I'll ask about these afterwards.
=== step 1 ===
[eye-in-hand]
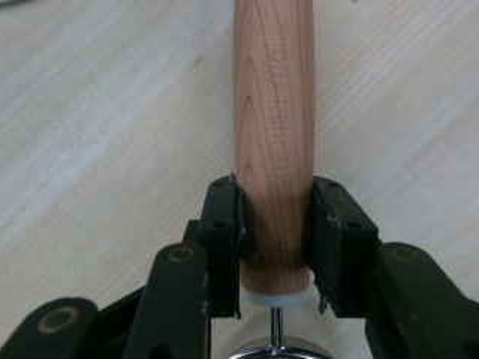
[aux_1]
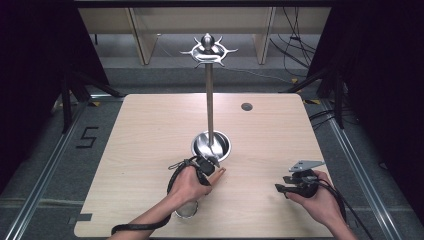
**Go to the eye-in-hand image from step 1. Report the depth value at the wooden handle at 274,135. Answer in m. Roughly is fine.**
Relative to the camera, the wooden handle at 274,135 sits at a depth of 0.09m.

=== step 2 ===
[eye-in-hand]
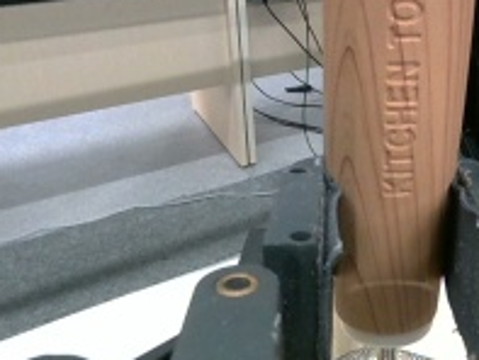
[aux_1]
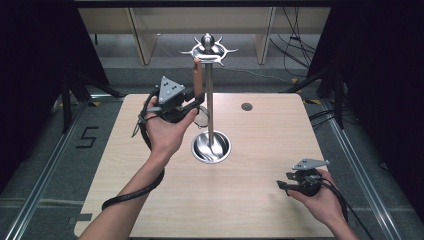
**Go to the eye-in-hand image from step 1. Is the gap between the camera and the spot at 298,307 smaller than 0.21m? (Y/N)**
Y.

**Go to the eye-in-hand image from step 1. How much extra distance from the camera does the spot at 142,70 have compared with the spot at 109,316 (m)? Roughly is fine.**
Relative to the camera, the spot at 142,70 is deeper than the spot at 109,316 by 0.06m.

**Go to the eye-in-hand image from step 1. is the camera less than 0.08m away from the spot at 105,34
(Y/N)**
N.

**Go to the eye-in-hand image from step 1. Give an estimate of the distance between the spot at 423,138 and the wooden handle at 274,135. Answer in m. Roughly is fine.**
Measured point to point, the spot at 423,138 and the wooden handle at 274,135 are 0.07m apart.

